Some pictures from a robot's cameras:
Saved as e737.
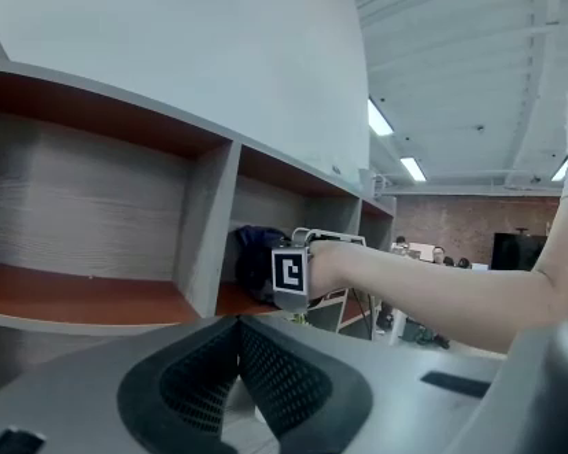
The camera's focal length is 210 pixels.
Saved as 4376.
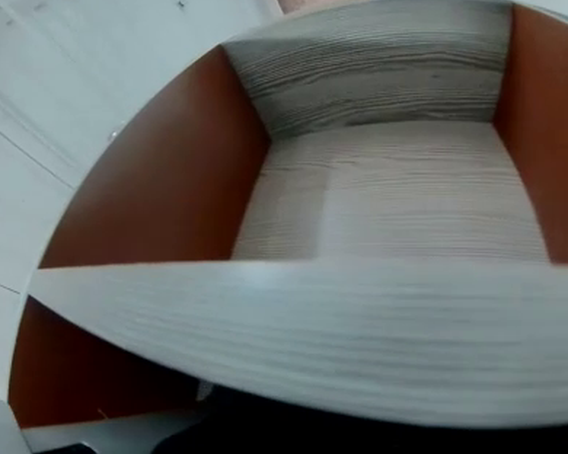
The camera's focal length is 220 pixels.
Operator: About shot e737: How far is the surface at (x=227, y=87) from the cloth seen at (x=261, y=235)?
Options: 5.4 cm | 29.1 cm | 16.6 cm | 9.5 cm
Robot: 29.1 cm
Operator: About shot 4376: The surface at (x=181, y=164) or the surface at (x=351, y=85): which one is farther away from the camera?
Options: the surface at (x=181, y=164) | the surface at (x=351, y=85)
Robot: the surface at (x=351, y=85)
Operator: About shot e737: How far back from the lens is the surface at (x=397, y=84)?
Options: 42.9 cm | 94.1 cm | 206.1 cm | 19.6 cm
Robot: 206.1 cm
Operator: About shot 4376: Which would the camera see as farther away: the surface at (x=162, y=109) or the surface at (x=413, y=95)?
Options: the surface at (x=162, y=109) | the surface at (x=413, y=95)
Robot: the surface at (x=413, y=95)
